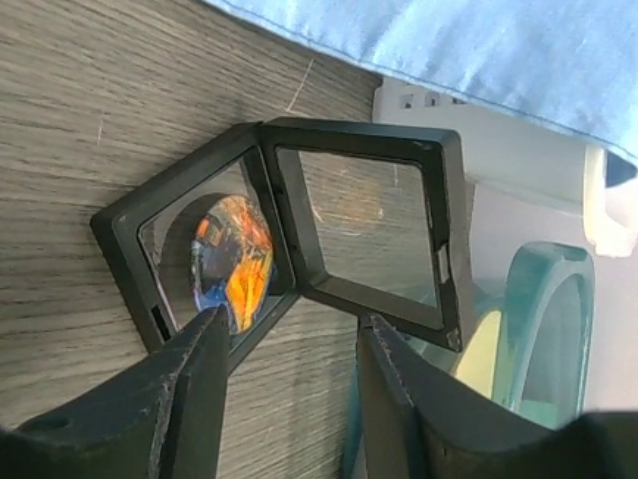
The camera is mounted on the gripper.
the depth at point (88,62)? No need to be exact. Write numbers in words.
One hundred forty-five millimetres
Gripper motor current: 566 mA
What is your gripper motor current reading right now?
It reads 566 mA.
Need to know the nearer one: point (30,337) or the small black case at (353,138).
Point (30,337)
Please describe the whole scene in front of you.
On a wood-grain surface, a black-framed case with clear panels stands open like a book, with a round, multicolored object held in its left half. Light blue fabric hangs across the top right, above a white plastic item, and there is a translucent teal item at the lower right. Two dark gripper fingers reach in from the bottom.
So how far away from us is the point at (227,259) in this picture? No need to be exact. Write numbers in words.
One hundred seventy-three millimetres
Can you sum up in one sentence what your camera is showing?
An open black-framed case with clear panels sits on a wood-grain surface, holding a colorful round object, with my two dark gripper fingers in the foreground.
